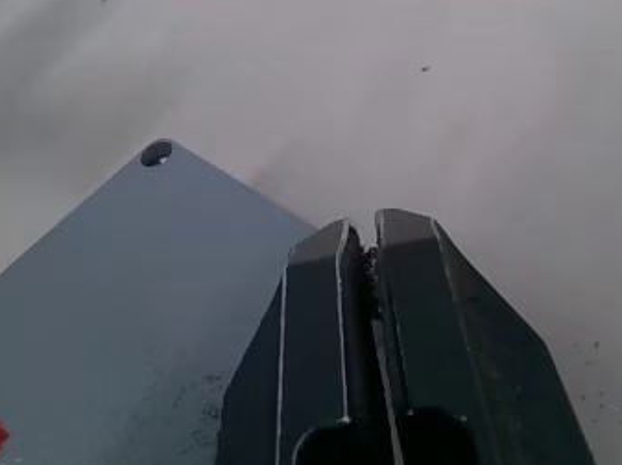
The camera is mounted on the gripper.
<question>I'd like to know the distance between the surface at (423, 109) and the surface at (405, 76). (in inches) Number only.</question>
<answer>0.5</answer>
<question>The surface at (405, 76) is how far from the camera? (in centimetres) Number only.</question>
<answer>18.4</answer>
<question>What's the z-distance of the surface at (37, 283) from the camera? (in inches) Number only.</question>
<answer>5.0</answer>
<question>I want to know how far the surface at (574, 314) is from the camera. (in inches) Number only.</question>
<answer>5.2</answer>
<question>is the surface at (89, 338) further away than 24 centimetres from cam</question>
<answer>no</answer>
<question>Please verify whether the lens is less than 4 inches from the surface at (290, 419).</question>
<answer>yes</answer>
